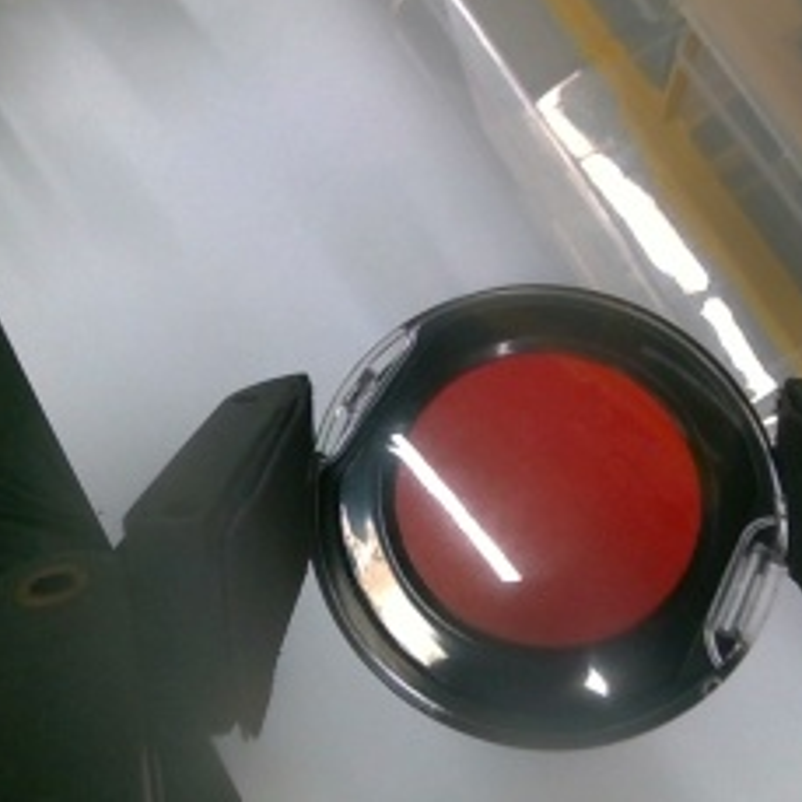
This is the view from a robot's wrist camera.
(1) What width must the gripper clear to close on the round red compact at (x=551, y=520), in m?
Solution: Approximately 0.06 meters.
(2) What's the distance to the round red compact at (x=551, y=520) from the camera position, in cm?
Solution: Approximately 9 centimeters.
